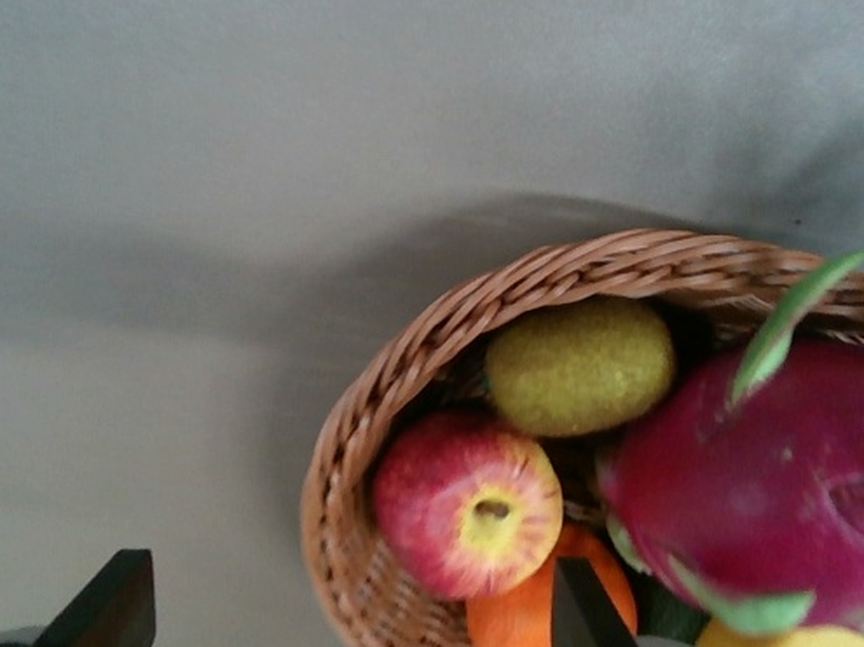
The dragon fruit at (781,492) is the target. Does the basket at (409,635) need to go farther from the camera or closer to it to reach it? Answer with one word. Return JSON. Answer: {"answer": "closer"}
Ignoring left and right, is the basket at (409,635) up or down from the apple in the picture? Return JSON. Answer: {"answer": "down"}
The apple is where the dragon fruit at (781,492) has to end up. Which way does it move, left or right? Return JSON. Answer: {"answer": "left"}
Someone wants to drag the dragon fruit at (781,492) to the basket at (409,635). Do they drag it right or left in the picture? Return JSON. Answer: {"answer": "left"}
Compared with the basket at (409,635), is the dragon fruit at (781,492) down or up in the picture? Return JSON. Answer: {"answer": "up"}
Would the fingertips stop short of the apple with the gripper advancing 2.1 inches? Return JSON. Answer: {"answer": true}
